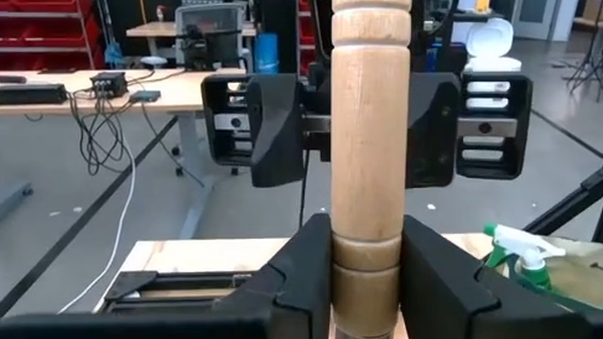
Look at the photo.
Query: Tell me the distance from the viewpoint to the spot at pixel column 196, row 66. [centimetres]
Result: It's about 240.0cm away.
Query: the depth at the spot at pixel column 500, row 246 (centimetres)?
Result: The spot at pixel column 500, row 246 sits about 49.3cm away.
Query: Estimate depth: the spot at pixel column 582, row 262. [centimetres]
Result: I'd estimate 49.4cm.
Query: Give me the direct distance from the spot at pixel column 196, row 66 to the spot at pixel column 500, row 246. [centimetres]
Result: About 221.3cm, straight-line.
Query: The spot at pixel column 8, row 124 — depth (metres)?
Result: 3.779m or so.
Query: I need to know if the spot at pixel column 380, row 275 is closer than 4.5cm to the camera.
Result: no
